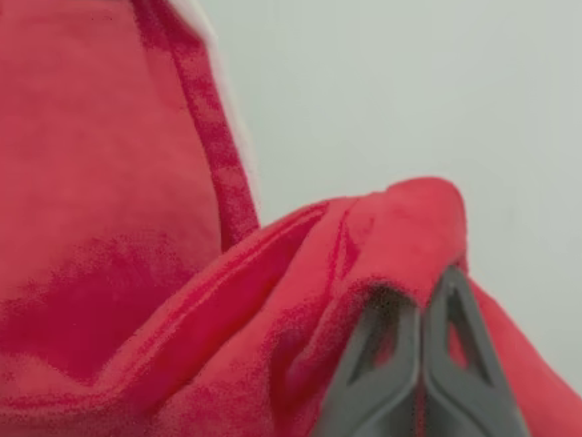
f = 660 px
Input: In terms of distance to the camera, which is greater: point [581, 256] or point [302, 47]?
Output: Point [302, 47]
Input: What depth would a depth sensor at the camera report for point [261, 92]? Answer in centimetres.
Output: 89.1 cm
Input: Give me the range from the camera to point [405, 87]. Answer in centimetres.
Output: 72.1 cm
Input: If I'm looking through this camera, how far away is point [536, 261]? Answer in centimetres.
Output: 65.2 cm
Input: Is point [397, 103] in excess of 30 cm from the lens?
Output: Yes
